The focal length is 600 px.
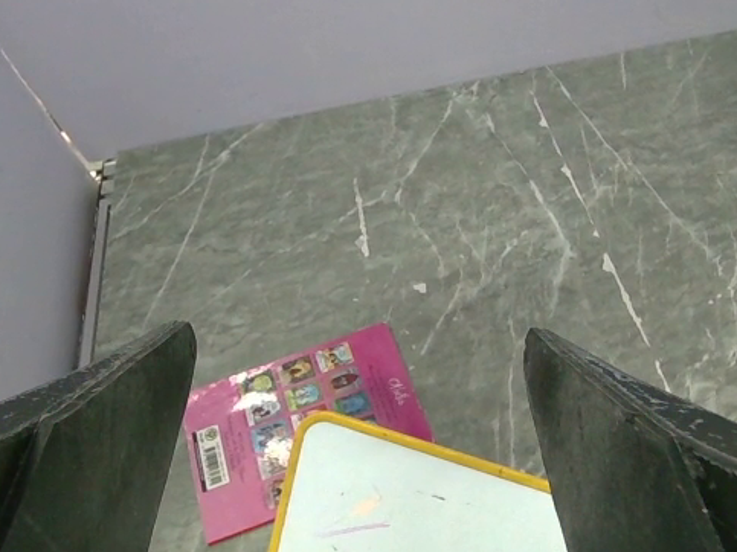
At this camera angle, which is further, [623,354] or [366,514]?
[623,354]

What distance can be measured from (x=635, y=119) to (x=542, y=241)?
0.199 metres

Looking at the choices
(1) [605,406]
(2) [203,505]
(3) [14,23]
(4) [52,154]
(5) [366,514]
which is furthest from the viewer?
(4) [52,154]

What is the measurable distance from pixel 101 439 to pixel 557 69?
0.725 m

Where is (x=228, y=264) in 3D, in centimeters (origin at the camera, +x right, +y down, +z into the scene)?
(-14.5, -1.2, 61.5)

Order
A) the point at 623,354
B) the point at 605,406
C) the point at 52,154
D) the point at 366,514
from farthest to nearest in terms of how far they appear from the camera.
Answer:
the point at 52,154
the point at 623,354
the point at 366,514
the point at 605,406

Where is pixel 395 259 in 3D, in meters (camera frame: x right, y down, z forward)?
(0.027, -0.016, 0.594)

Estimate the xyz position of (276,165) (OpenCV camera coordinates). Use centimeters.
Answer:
(-10.5, -12.6, 68.0)

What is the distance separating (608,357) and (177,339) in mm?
460

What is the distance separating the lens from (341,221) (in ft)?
2.059

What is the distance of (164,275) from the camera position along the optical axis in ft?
2.024

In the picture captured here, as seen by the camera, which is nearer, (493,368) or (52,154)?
(493,368)

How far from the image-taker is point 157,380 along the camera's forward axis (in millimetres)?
123

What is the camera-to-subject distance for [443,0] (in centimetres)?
62.6

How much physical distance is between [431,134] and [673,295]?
304 mm

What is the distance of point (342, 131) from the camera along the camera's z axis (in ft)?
2.286

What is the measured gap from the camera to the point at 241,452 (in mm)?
503

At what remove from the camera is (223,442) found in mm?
509

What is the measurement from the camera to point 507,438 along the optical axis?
491mm

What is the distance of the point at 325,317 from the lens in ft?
1.868

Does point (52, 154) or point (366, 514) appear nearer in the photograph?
point (366, 514)

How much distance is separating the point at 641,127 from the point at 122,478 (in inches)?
26.46

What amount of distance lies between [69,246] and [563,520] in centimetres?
65.3
